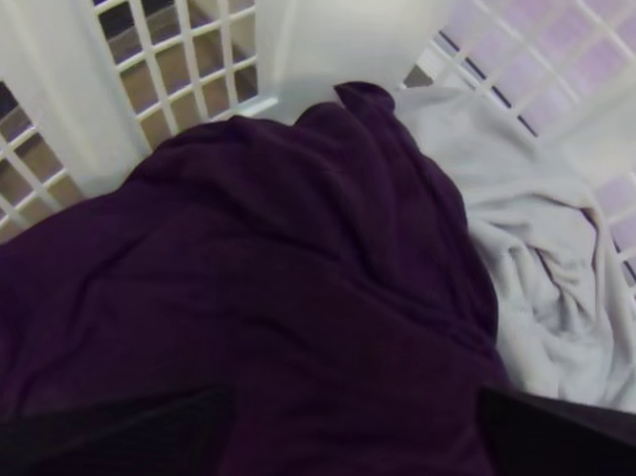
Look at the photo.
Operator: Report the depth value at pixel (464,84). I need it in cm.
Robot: Estimated at 22.3 cm.
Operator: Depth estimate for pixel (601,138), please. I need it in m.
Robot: Close to 0.186 m.
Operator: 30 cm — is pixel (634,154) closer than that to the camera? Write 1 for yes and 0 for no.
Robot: 1
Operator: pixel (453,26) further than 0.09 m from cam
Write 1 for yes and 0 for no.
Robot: 1
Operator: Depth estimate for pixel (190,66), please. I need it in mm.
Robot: Roughly 225 mm from the viewpoint.
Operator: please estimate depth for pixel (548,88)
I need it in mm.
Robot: Around 195 mm.
